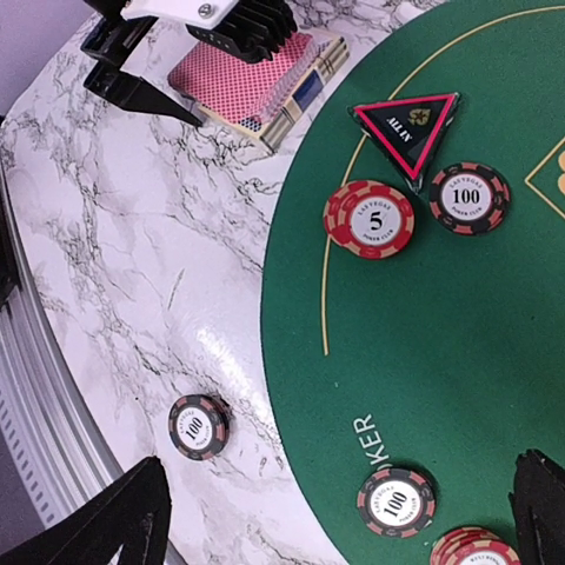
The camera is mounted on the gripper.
> Would a robot that believes the black triangle is further left than the lone black chip @ <198, 425> in this view be mistaken?
Yes
> From the viewpoint of someone looking back toward the camera, is the black triangle left of the lone black chip @ <198, 425>?
Yes
